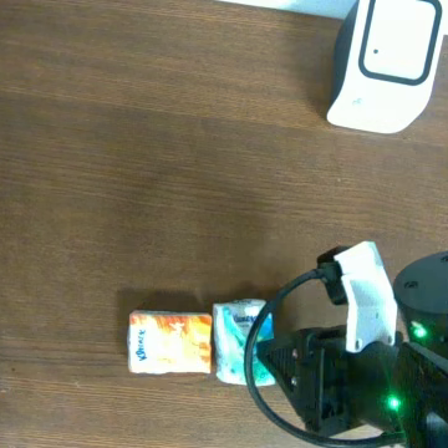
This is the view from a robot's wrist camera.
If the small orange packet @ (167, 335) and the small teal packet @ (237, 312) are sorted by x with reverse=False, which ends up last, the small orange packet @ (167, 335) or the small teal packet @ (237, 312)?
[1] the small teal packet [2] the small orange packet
1
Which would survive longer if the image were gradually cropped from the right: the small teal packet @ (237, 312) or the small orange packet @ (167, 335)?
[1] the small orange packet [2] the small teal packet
1
